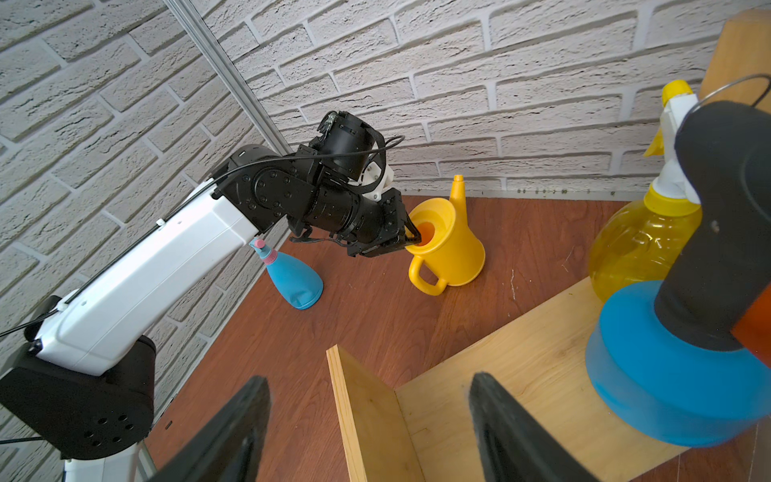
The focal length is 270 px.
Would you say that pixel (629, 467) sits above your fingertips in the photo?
No.

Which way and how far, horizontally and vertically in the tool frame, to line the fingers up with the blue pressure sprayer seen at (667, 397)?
19.2 cm right and 7.8 cm down.

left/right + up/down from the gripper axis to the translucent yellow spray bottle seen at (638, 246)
24.0 cm right and 2.9 cm down.

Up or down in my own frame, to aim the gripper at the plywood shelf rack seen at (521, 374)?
Down.

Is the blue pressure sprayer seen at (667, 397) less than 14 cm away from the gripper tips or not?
No.

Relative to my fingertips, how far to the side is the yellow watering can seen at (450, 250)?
11.8 cm right.

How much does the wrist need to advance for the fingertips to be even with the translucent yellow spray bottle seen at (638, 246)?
About 15.4 cm.

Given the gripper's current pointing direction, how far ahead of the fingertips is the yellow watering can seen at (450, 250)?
About 30.4 cm.

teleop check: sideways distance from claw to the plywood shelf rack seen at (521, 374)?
16.6 cm right.

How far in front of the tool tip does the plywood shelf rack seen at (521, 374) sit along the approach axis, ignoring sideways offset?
About 14.6 cm.

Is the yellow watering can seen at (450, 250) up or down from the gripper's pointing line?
Down.

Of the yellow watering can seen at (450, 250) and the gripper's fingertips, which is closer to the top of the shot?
The yellow watering can seen at (450, 250).

